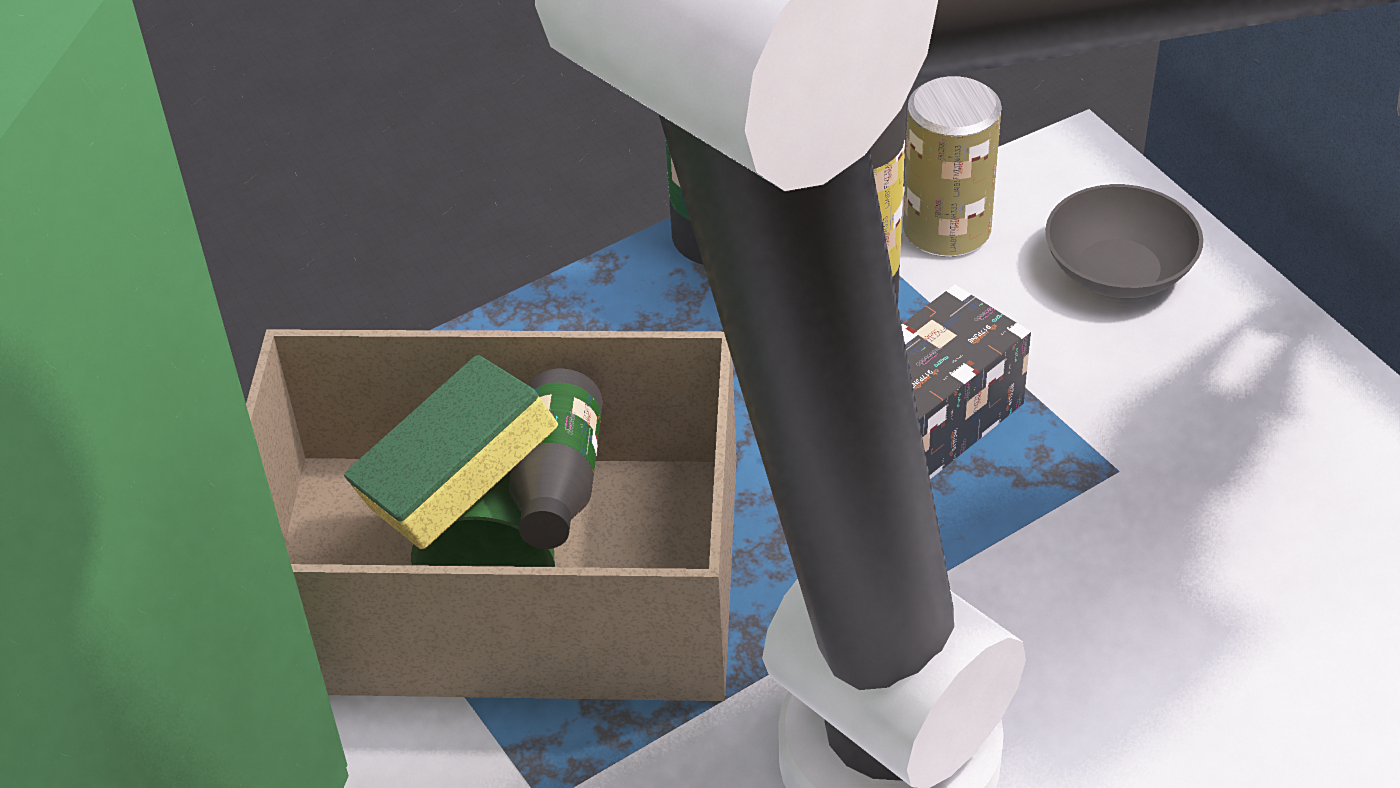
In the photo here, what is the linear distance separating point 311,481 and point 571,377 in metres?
0.215

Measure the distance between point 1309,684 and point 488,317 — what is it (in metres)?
0.626

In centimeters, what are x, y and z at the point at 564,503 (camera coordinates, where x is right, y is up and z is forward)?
(-8.1, -6.5, 124.7)

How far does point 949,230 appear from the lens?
1525mm

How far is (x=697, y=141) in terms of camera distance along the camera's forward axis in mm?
778

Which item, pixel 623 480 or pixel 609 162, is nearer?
pixel 623 480

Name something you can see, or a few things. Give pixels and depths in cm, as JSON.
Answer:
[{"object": "bottle", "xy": [558, 459], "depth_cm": 125.5}, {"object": "sponge", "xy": [451, 450], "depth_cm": 124.3}]

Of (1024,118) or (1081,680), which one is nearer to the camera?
(1081,680)

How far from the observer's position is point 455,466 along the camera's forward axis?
4.044 ft

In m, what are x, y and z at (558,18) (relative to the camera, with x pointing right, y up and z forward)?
(-0.052, 0.137, 0.761)

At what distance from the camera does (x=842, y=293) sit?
2.792 ft

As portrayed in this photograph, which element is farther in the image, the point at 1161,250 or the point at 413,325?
the point at 413,325

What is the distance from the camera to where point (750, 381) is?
91.3cm

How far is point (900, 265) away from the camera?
5.067 feet

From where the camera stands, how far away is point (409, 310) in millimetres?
2408

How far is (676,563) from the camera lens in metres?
1.350

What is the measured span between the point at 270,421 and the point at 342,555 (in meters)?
0.101

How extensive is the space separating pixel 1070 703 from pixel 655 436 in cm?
32.6
